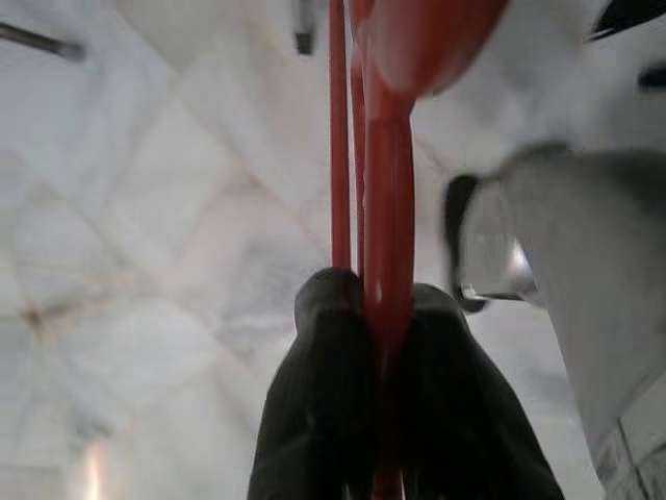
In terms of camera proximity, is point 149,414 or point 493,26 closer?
point 493,26

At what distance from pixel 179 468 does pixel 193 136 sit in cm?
63.9

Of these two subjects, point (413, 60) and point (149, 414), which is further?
point (149, 414)

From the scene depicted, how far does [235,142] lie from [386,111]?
1.950 ft

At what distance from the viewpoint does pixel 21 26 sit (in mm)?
636

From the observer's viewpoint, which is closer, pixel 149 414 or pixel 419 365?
pixel 419 365

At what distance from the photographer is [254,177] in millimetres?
638

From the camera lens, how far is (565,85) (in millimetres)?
536

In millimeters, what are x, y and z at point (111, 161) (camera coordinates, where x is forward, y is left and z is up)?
(674, 353, 141)

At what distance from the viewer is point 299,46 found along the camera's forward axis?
0.556m

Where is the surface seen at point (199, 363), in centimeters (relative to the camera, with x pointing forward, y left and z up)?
(75.6, 24.0, -20.0)

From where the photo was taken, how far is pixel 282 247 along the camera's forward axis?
0.661m

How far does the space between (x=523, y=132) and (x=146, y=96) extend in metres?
0.544

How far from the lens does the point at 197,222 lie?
0.676 m

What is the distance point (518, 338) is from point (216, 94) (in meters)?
0.566

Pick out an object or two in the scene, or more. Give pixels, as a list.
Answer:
- red hanger (387,186)

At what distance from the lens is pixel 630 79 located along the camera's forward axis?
0.522m

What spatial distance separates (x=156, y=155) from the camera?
2.154 ft
